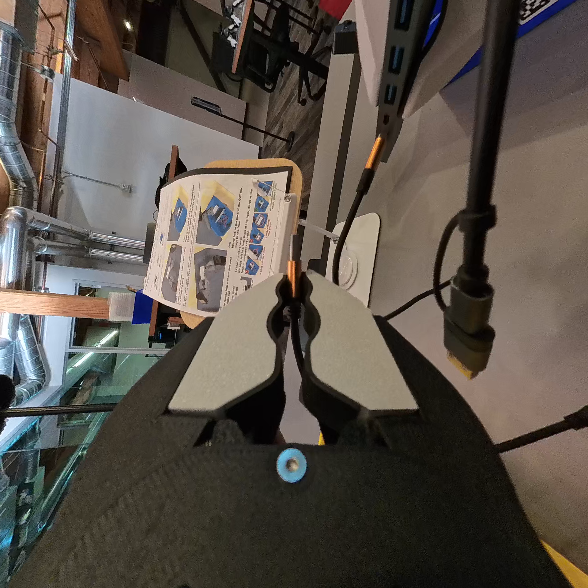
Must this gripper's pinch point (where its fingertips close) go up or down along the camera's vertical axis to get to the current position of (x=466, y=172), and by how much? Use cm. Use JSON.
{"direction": "up", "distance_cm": 14.7}

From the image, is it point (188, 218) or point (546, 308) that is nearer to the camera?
point (546, 308)

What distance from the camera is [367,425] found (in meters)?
0.06

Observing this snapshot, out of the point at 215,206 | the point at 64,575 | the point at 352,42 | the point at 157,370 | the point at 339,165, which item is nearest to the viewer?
the point at 64,575

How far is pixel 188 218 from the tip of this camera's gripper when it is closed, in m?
0.46

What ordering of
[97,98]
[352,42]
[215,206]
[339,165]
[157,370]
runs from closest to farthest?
1. [157,370]
2. [352,42]
3. [215,206]
4. [339,165]
5. [97,98]

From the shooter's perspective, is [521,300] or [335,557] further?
[521,300]

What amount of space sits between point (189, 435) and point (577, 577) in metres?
0.33

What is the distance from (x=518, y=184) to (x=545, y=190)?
2.7 centimetres

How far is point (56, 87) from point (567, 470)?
563.0cm

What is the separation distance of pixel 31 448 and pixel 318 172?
442.6cm

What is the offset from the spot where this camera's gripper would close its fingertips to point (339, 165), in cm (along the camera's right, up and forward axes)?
(11.3, 31.2, 47.5)

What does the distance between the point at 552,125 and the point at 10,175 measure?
4120 millimetres

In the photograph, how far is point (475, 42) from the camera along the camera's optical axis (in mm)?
96

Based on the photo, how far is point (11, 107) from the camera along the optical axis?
2.28 metres

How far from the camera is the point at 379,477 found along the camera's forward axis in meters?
0.05

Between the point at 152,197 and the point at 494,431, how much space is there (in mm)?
4942

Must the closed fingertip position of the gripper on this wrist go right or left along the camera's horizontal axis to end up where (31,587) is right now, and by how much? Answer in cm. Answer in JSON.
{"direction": "left", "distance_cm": 4.1}

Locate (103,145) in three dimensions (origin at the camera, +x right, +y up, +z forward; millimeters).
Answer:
(-2941, 2281, 3800)

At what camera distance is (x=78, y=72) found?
442.7 centimetres

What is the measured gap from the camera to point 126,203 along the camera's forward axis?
13.109 feet

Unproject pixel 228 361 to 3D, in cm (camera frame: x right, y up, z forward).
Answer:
(-2.0, -2.1, 7.6)

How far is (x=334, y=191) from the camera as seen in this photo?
2.057 ft

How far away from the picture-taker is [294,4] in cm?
367.4

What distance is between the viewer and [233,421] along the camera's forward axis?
6.0cm

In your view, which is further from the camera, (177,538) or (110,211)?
(110,211)

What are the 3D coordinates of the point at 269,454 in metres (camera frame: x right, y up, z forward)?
(-0.005, -0.033, 0.051)
